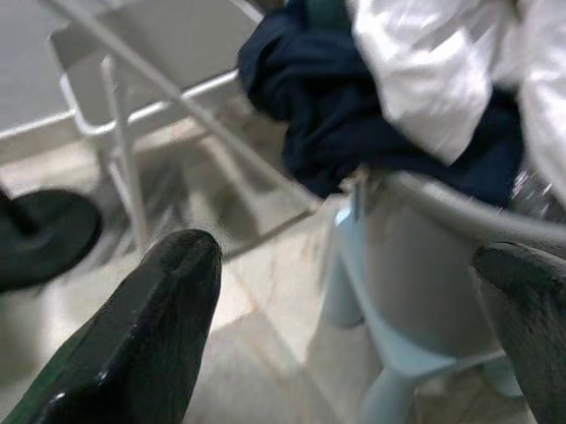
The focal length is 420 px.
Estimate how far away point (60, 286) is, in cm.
96.7
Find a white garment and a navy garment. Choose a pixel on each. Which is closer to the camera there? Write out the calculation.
White garment: pixel (435, 45), depth ≈ 29.0 cm
Navy garment: pixel (303, 75), depth ≈ 32.6 cm
Depths: 29.0 < 32.6
Closer to the camera: white garment
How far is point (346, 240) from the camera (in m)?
0.69
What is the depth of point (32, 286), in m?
0.96
